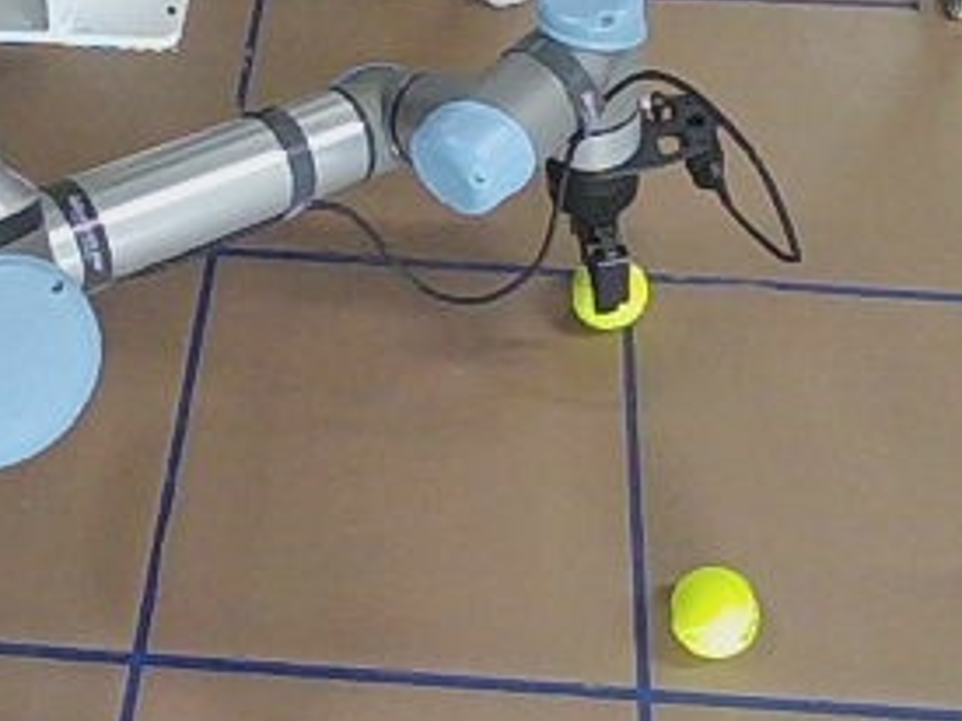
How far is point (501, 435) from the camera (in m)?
1.143
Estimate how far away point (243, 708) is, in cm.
100.4
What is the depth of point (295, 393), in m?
1.158
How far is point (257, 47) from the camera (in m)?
1.418
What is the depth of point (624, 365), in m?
1.181
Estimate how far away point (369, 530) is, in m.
1.089
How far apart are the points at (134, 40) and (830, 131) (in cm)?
74.9
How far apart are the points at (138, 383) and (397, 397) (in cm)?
23.5
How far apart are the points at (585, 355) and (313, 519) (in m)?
0.297
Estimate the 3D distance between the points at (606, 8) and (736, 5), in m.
0.619
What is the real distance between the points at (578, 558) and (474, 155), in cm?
38.5
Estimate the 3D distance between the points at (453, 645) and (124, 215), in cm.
44.0
